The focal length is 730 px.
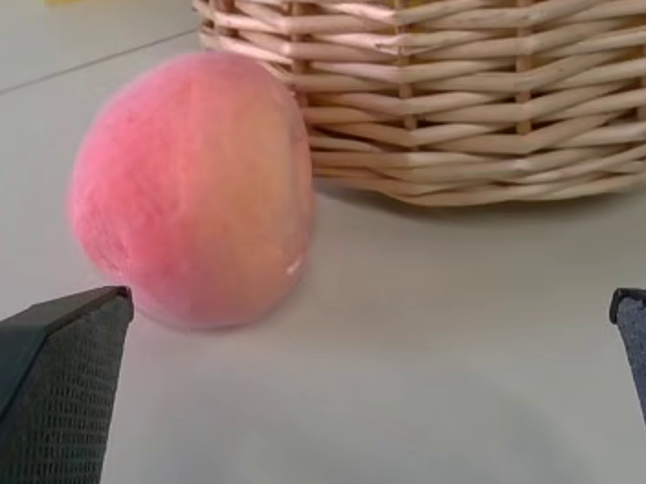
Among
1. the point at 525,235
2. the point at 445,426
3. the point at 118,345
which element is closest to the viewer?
the point at 118,345

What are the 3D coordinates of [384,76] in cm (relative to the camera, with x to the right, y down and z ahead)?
(1.7, -4.6, 20.3)

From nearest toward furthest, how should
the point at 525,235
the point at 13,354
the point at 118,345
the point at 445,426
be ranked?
the point at 13,354 → the point at 118,345 → the point at 445,426 → the point at 525,235

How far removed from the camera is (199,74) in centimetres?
17.9

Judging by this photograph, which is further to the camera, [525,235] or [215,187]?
[525,235]

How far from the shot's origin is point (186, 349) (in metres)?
0.19

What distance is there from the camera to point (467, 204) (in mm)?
222

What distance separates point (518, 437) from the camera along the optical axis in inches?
6.54

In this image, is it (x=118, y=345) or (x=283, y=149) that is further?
(x=283, y=149)

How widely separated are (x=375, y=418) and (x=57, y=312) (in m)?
0.10

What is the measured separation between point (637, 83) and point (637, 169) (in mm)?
28

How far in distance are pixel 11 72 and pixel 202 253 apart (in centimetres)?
20.1

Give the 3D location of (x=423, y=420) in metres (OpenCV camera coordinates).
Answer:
(0.024, 0.043, 0.172)

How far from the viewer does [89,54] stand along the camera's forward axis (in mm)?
334

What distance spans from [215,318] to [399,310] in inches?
1.99

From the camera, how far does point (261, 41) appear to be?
221 millimetres

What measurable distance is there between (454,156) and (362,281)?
0.04 m

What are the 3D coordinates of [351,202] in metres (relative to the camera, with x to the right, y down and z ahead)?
(0.009, -0.013, 0.239)

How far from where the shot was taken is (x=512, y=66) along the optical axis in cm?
19.8

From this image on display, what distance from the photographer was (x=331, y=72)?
21.1 centimetres

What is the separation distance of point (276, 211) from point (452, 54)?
0.215 ft

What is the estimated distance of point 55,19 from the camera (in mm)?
364
